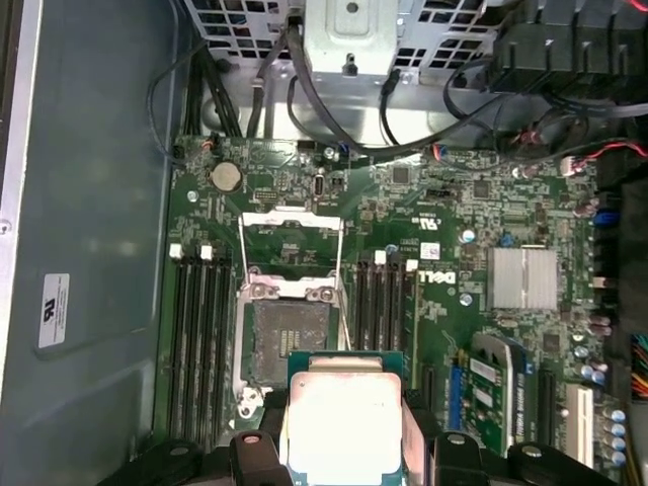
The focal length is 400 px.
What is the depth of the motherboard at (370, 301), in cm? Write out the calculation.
True size ≈ 30.0 cm
Edge pixels: (163, 287), (591, 317)
Size in pixels = sqrt((591 - 163)^2 + (317 - 287)^2) = 429 px
Depth = focal length * true size / size in pixels = 400 * 30.0 / 429 = 28.0 cm
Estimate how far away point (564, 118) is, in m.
0.288
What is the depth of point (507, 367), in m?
0.211
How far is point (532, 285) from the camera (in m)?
0.268
